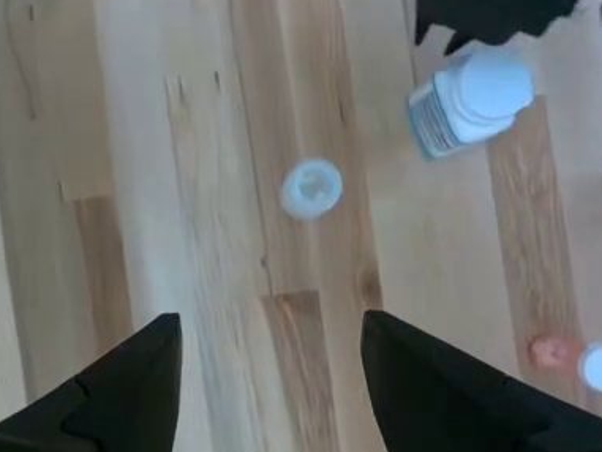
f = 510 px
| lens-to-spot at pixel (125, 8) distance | 36 centimeters |
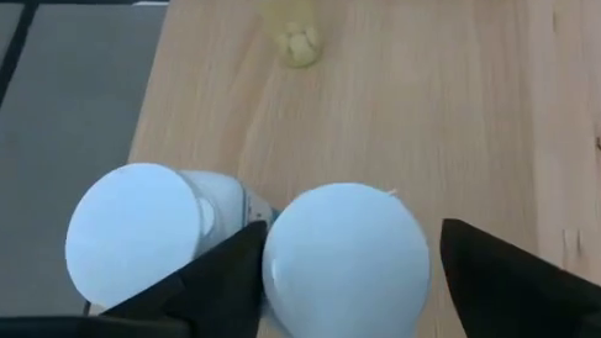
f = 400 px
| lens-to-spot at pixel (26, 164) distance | 134 centimeters |
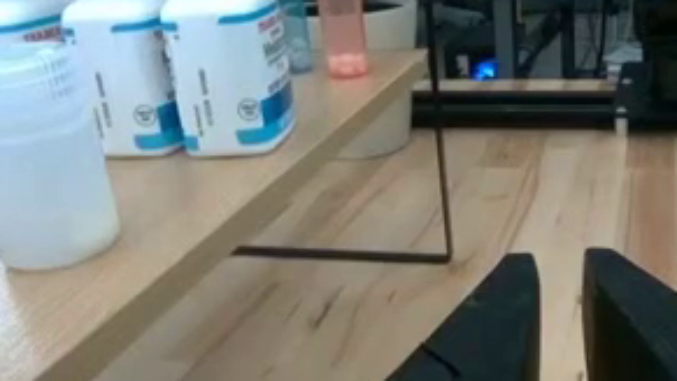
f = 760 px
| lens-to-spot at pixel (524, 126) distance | 76 centimeters |
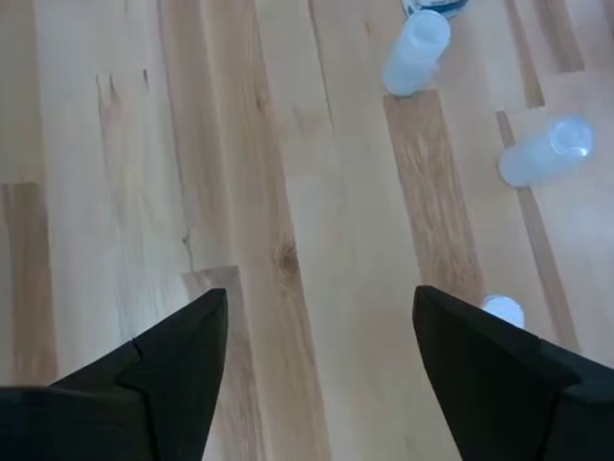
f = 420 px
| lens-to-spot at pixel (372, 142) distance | 33 centimeters |
